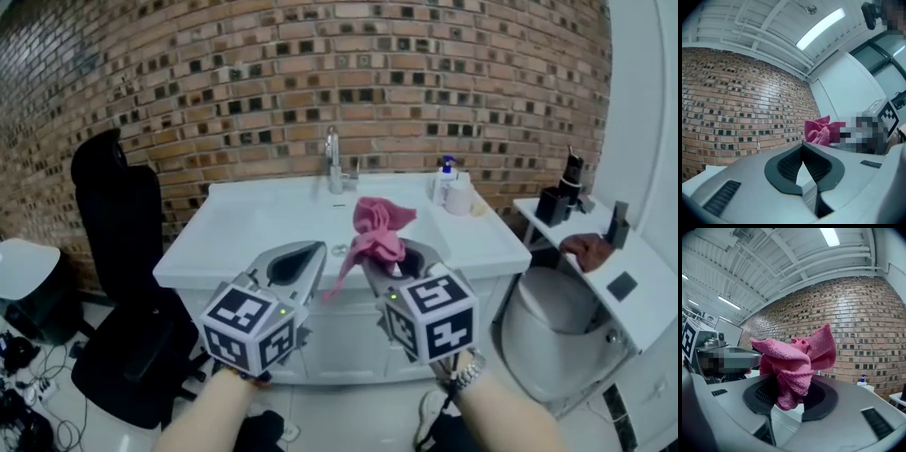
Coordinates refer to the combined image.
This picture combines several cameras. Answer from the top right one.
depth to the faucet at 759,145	577 mm.
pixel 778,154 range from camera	71 mm.
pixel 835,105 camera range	1322 mm.
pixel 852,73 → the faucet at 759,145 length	2076 mm.
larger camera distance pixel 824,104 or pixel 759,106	Pixel 824,104.
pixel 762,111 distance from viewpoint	746 mm.
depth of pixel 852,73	1006 mm.
